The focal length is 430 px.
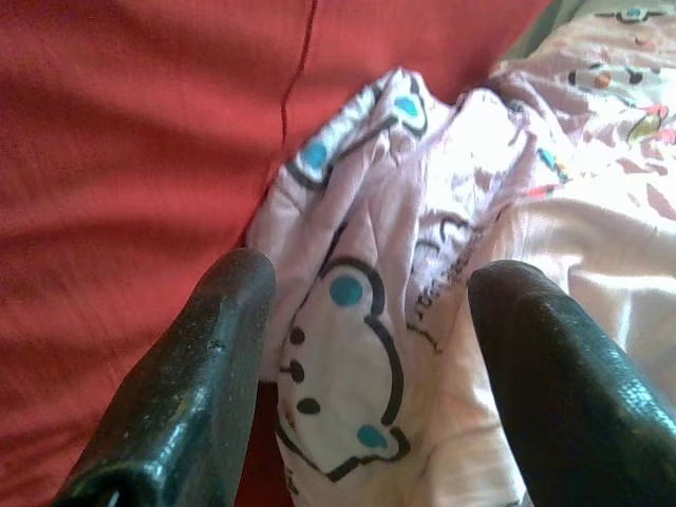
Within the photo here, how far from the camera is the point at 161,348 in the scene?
0.213 ft

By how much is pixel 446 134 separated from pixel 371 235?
130 mm

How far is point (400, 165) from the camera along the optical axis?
36.0 cm

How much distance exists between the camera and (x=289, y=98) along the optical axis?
0.255 meters

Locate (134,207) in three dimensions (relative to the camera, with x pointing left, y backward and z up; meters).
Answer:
(0.092, -0.193, 0.020)

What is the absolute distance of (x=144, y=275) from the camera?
9.23 inches

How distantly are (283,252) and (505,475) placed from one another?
222mm

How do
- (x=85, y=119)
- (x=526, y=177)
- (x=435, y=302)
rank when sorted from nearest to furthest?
(x=85, y=119)
(x=435, y=302)
(x=526, y=177)

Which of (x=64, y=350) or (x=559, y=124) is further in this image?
(x=559, y=124)

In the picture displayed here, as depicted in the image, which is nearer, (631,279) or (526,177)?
(631,279)

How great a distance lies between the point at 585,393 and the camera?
6.0 centimetres

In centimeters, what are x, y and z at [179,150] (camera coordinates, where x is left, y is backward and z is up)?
(7.2, -19.4, 4.6)

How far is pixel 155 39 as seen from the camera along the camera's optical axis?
147 mm

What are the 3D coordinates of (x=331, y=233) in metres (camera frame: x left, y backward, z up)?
(0.006, -0.352, 0.015)

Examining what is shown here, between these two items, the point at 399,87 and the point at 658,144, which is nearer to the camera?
the point at 399,87

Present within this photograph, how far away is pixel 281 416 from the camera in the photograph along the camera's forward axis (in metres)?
0.414

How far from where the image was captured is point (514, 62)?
2.602 feet

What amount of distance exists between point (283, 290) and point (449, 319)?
0.139 m

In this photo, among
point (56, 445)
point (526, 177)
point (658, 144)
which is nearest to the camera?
point (56, 445)

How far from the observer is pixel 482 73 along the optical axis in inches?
26.38

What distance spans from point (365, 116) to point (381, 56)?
53 millimetres

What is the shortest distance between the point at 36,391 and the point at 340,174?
9.86 inches

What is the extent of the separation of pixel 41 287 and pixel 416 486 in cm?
23.2
